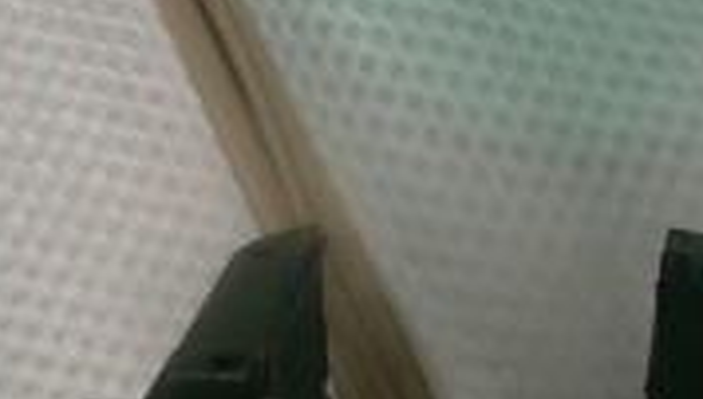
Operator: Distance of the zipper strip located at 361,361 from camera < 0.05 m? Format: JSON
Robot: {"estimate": false}
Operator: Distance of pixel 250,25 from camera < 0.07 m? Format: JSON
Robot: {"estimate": false}
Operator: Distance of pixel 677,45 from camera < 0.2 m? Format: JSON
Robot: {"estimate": true}
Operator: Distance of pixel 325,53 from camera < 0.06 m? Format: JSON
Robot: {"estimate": false}
